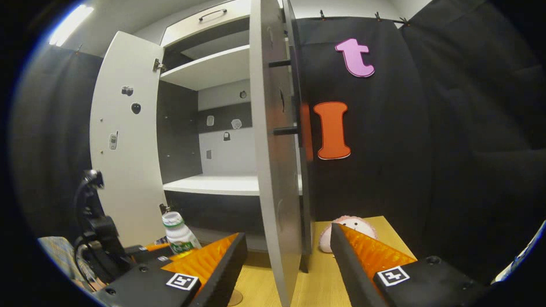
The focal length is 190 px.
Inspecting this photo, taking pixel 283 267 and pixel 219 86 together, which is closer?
pixel 283 267

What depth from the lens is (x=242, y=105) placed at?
79.7cm

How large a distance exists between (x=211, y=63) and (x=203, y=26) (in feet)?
0.610

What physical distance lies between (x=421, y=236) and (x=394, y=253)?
120.9 centimetres

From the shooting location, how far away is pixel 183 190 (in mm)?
558

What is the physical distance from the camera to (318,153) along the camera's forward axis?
2.798 feet

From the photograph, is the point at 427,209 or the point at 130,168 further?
the point at 427,209

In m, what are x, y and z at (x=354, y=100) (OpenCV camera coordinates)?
(0.390, -0.290, 0.802)

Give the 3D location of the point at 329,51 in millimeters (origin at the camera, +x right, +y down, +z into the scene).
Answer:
(292, -611, 806)

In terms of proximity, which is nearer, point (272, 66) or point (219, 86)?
point (272, 66)

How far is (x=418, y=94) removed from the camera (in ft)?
2.361

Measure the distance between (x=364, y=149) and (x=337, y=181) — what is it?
0.219 meters

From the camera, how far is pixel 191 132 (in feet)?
2.613

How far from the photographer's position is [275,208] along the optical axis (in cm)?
20.9

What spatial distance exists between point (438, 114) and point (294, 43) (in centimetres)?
84.2

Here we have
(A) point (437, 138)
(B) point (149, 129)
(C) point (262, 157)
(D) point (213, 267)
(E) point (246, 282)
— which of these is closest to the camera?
(D) point (213, 267)

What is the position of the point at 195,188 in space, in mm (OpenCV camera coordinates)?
(-249, 126, 547)

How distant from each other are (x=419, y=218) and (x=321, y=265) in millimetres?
737

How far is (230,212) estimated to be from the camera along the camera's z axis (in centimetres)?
79.6

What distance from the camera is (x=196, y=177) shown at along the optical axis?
0.757 m

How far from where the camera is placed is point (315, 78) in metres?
0.827

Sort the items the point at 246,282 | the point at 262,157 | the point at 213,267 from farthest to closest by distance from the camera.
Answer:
the point at 246,282 → the point at 262,157 → the point at 213,267

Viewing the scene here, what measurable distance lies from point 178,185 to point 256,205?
363 millimetres
